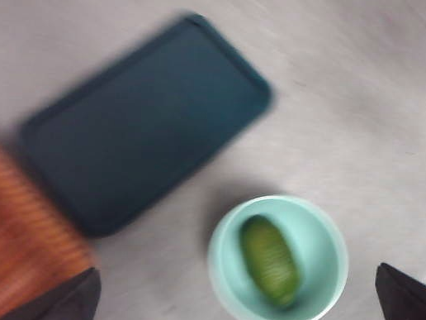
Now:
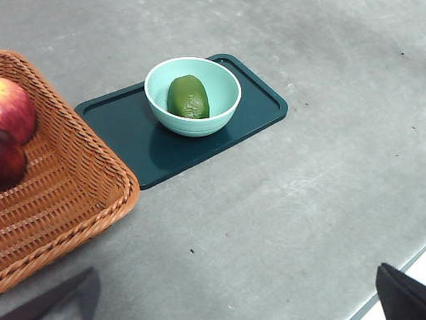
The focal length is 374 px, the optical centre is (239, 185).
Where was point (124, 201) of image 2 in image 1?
hidden
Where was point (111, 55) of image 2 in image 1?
[49, 35]
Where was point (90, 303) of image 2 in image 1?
on the gripper
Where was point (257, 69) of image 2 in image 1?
[237, 33]
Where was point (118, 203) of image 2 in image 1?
hidden
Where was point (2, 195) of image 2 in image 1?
out of view
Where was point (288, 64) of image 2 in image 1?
[277, 19]
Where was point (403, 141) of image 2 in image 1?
[417, 132]
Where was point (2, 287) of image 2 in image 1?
out of view
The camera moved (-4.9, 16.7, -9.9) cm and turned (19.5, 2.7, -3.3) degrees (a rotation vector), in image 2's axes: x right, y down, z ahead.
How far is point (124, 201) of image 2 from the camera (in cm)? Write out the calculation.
Match in image 1: hidden, so can't triangulate
Depth by eye ≈ 35.5 cm
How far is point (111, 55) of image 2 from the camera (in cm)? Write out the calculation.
Match in image 1: (49, 35)
Lens distortion: small
Corrected for the turn = (49, 35) rotated by (-19.5, -2.7, 3.3) degrees = (47, 157)
Parallax in y = 157 - 55 = 102 px
Pixels from centre = 157 - 185 = -28 px
Depth = (focal length * move down - pixels from centre * move ahead) / parallax = (374 * 16.7 - (-28) * (-9.9)) / 102 = (6245.8 - 277.2) / 102 = 5968.6 / 102 = 58.5 cm
